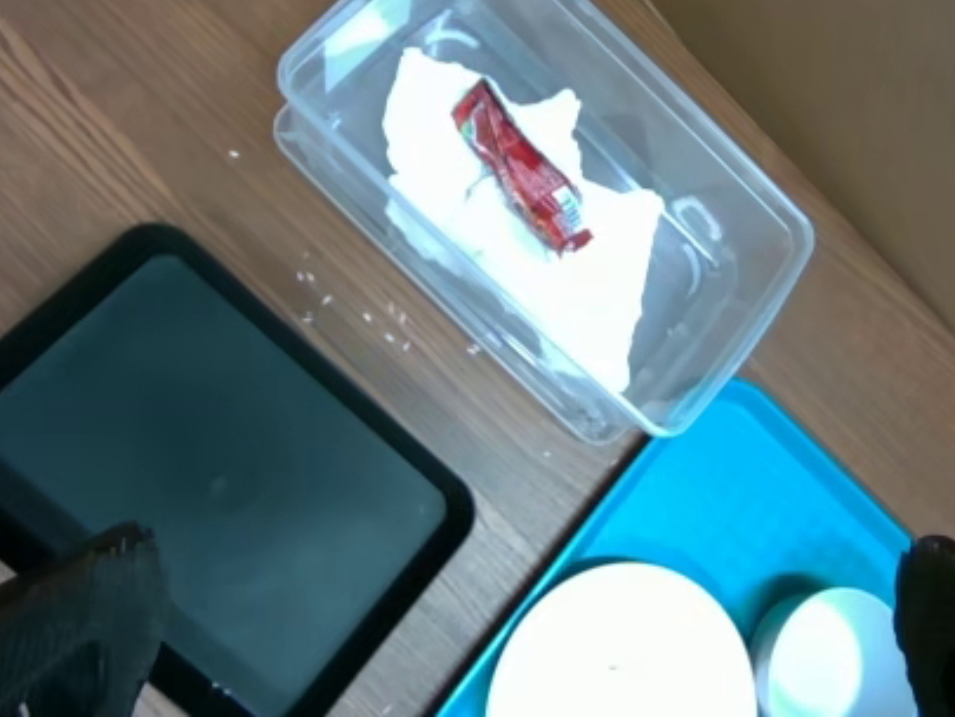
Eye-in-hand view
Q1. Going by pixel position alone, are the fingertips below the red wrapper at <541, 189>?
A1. yes

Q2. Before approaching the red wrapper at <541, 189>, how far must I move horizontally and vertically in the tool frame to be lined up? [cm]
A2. right 0.2cm, down 9.7cm

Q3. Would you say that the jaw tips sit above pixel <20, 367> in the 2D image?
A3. no

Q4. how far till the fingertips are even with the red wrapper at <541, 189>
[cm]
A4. approx. 43.7cm

